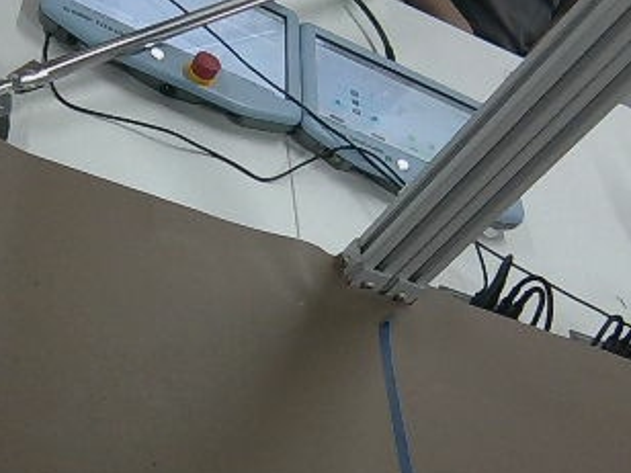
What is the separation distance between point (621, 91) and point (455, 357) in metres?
0.25

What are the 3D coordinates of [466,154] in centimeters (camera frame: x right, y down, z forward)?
(10.2, -5.6, 67.4)

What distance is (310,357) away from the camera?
68.7 centimetres

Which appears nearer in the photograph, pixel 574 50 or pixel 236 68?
pixel 574 50

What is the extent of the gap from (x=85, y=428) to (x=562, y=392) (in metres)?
0.45

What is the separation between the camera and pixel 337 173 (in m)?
1.05

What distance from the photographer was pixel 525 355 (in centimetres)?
83.5

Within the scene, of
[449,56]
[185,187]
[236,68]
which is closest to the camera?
[185,187]

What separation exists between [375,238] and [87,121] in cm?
31.6

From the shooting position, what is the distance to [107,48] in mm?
894

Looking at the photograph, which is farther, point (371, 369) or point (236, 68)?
point (236, 68)

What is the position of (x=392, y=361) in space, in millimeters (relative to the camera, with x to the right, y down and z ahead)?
(57, 95, 734)

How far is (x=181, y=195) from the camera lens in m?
0.89

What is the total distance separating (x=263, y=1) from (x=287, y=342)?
1.725 feet

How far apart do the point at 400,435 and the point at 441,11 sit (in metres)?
1.19

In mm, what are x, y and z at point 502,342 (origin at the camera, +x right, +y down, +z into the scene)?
(156, 90, 829)

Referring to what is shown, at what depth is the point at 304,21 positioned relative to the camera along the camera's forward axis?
122.8 cm

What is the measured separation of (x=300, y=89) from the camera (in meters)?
1.06

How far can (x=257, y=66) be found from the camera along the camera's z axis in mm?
1047

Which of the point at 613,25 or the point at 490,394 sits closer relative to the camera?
the point at 613,25

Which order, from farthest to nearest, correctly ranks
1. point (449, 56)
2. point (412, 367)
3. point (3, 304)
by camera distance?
1. point (449, 56)
2. point (412, 367)
3. point (3, 304)

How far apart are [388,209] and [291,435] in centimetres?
19.7

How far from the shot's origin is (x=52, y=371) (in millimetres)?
555
